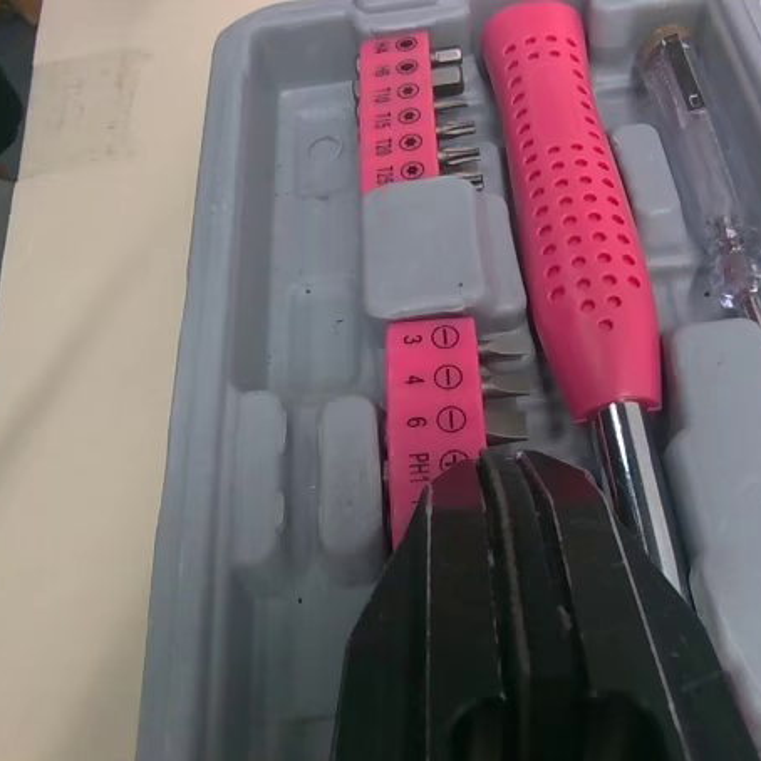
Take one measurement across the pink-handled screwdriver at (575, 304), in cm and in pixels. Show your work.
Physical size ≈ 2.0 cm
Endpoints: (532, 314), (651, 287)
Apparent size = √((651 - 532)² + (314 - 287)²) = 122 px
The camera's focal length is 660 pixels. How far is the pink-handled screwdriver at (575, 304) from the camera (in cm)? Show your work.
Distance from the camera = focal length · physical size / apparent size = 660 · 2.0 / 122 = 10.8 cm
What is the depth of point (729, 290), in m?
0.112
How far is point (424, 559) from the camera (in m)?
0.070
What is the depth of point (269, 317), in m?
0.122
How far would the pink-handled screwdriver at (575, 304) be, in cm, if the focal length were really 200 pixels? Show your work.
Distance from the camera = focal length · physical size / apparent size = 200 · 2.0 / 122 = 3.3 cm
